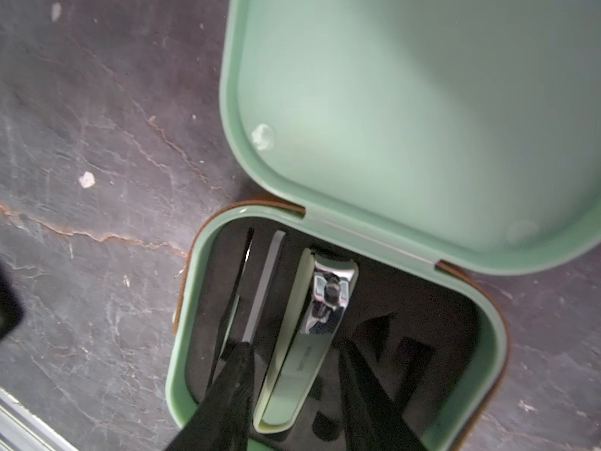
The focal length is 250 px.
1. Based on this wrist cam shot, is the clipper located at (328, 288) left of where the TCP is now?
no
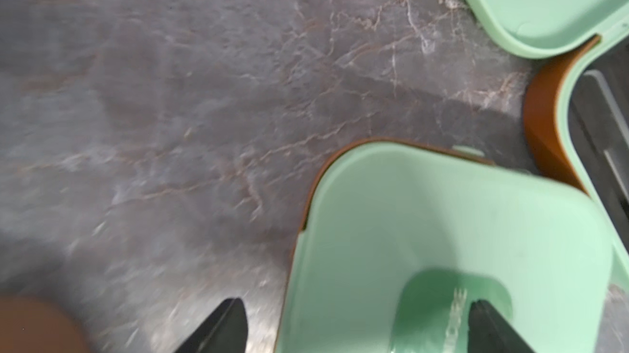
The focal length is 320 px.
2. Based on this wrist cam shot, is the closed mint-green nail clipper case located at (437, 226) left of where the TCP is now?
no
